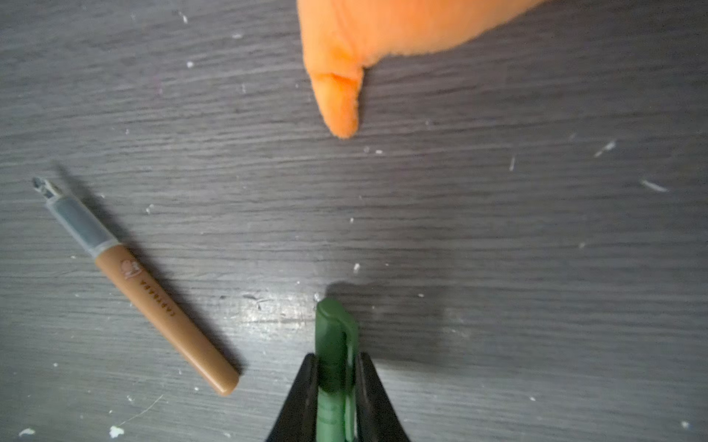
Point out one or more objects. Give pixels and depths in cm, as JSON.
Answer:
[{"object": "green pen cap", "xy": [335, 329], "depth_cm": 8.9}, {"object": "orange-brown pen", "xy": [153, 298], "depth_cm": 10.9}]

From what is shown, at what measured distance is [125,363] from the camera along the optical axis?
0.429 ft

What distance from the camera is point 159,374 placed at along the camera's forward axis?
128 millimetres

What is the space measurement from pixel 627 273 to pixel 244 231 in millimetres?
136

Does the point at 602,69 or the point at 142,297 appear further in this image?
the point at 142,297

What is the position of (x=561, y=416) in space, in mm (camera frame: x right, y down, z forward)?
(84, 68, 93)

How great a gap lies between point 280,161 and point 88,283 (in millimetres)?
119

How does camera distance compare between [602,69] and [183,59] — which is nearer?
[602,69]

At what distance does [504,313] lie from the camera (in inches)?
3.55

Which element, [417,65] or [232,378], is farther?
[232,378]

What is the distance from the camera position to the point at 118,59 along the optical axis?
99 mm

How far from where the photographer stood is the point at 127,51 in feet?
0.322

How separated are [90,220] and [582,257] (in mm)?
193

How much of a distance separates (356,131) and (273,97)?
0.033 m

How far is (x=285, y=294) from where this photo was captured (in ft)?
0.345

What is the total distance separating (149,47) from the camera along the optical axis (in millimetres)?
96

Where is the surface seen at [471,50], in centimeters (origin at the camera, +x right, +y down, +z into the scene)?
(4.2, -5.1, 7.7)

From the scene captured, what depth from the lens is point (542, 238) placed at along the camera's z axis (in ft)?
0.273
